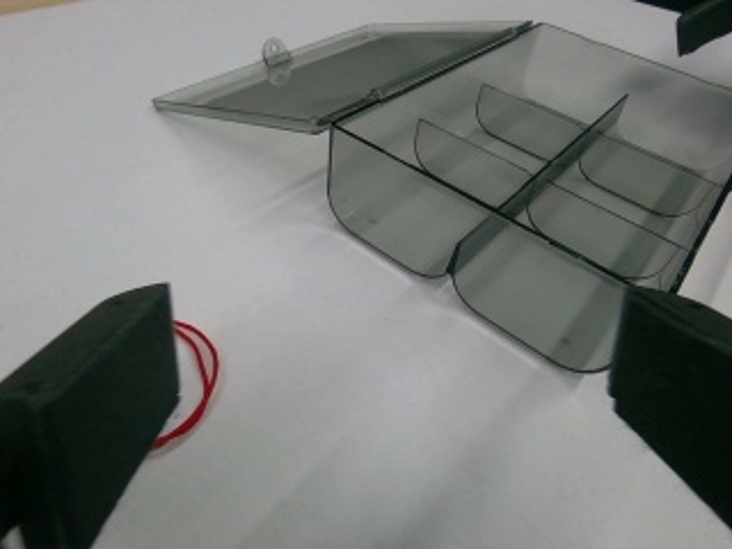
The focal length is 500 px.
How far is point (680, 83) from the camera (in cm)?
25.2
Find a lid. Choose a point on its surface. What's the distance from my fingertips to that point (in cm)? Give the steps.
Where the fingertips would meet: pixel (392, 307), depth ~ 11.4 cm
Lid: pixel (314, 85), depth ~ 29.3 cm
Ahead = object depth - fingertip depth = 29.3 - 11.4 = 17.9 cm
Right of the fingertips ~ -3.1 cm
Down from the fingertips ~ -11.9 cm
Straight-line distance = sqrt(ahead**2 + right**2 + down**2) = sqrt(17.9**2 + (-3.1)**2 + (-11.9)**2) = 21.7 cm
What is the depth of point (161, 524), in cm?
12.7
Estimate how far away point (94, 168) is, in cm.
22.3
